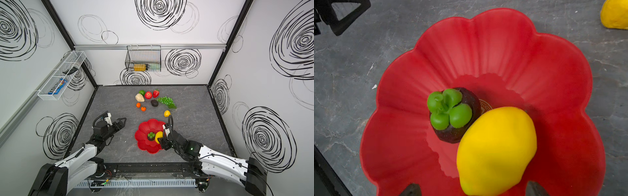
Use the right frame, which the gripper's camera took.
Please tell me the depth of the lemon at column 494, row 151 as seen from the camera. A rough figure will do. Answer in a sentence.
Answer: The depth at the lemon at column 494, row 151 is 14 centimetres.
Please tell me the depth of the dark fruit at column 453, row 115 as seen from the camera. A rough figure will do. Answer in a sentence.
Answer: The depth at the dark fruit at column 453, row 115 is 16 centimetres.
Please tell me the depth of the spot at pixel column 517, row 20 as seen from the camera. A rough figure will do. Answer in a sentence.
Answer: The depth at the spot at pixel column 517, row 20 is 19 centimetres.
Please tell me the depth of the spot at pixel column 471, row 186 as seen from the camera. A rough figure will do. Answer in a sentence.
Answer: The depth at the spot at pixel column 471, row 186 is 15 centimetres.
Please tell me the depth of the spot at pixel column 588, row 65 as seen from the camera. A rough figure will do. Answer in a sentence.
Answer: The depth at the spot at pixel column 588, row 65 is 15 centimetres.
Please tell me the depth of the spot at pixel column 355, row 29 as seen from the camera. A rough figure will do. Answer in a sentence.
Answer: The depth at the spot at pixel column 355, row 29 is 39 centimetres.
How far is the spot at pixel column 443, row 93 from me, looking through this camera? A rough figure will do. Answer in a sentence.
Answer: In camera coordinates, the spot at pixel column 443, row 93 has a depth of 17 centimetres.
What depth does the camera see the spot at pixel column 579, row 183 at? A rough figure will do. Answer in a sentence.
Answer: In this image, the depth of the spot at pixel column 579, row 183 is roughly 13 centimetres.
